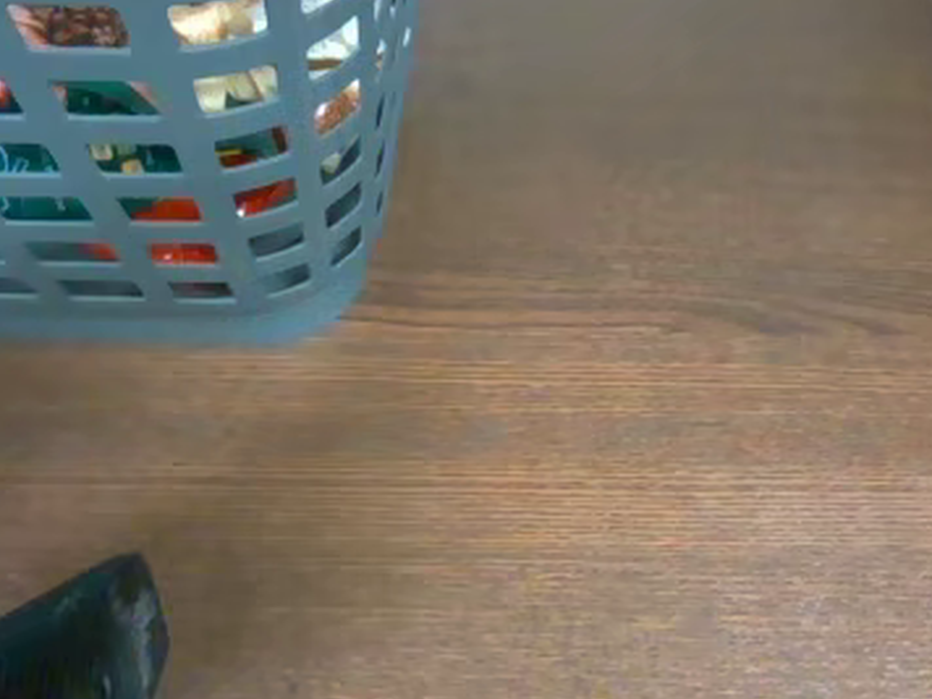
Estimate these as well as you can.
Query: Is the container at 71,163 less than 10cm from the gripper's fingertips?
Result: no
